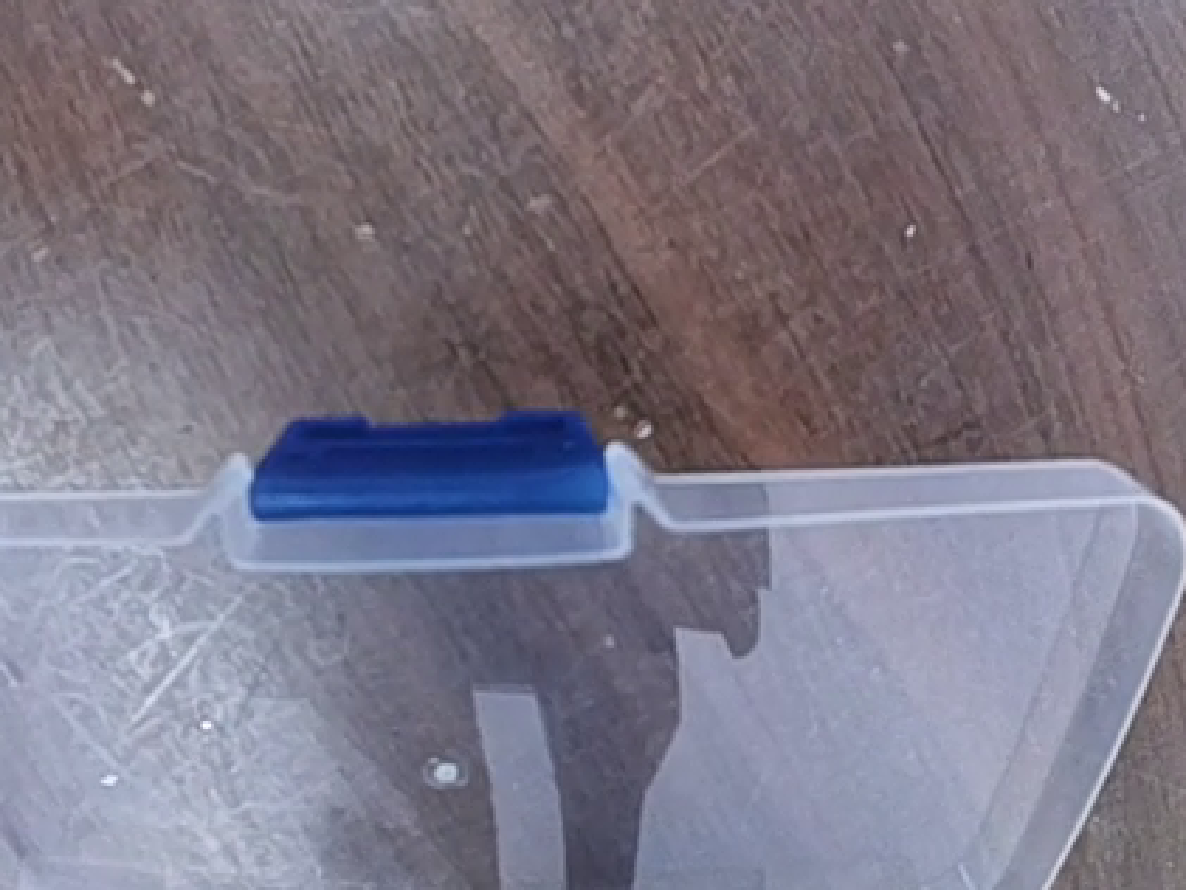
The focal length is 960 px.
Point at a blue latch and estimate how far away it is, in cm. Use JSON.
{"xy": [528, 460], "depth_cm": 6.9}
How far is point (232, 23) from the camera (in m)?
0.093
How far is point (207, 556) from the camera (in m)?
0.099
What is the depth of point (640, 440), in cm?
9.9
